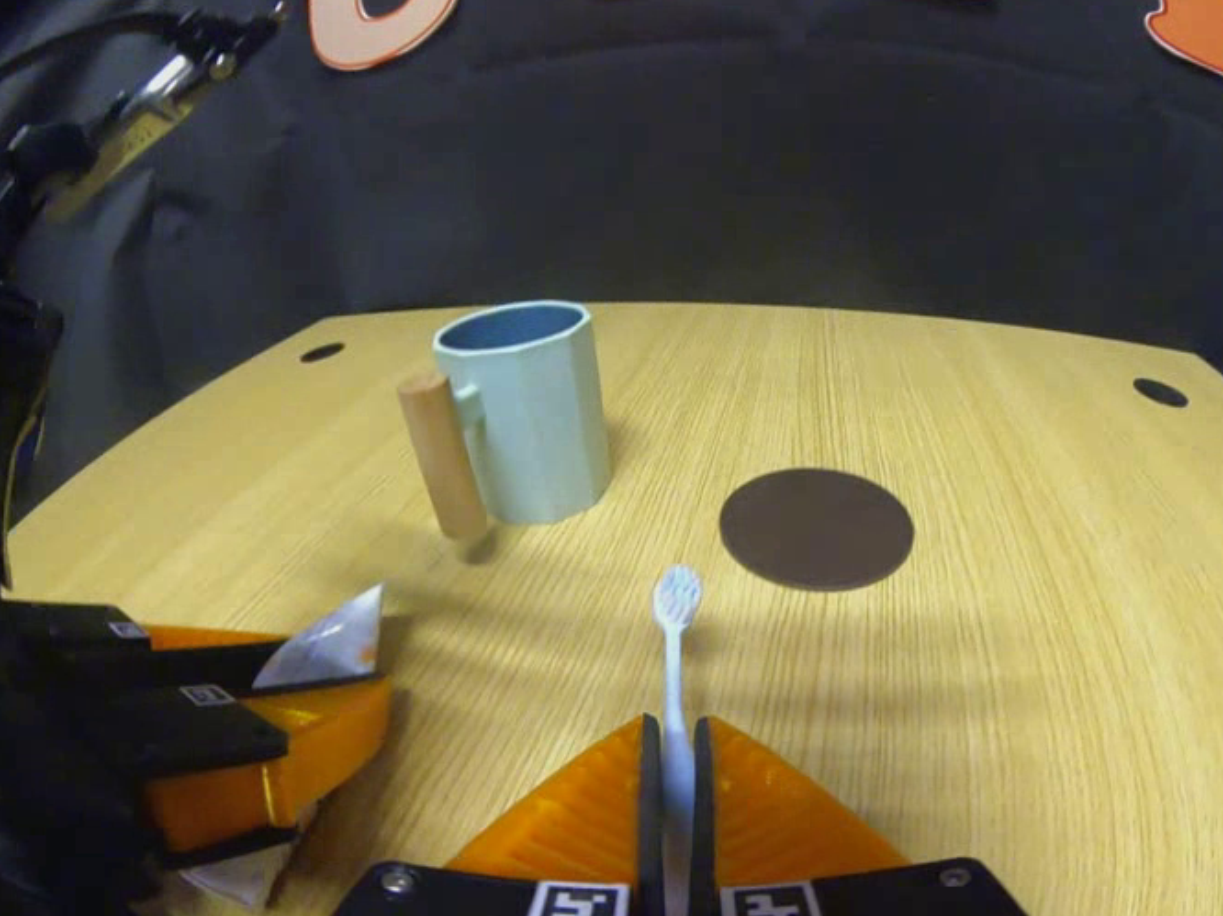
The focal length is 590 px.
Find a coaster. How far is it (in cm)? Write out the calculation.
Position in the image: (818, 529)
Edge pixels: (720, 530), (913, 530)
Size in the image = 913 − 720 = 193 px
Real size ≈ 9.2 cm
Depth = focal length × real size / size in the image = 590 × 9.2 / 193 = 28.1 cm
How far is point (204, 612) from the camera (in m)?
0.242
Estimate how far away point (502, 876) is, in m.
0.074
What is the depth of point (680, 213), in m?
0.519
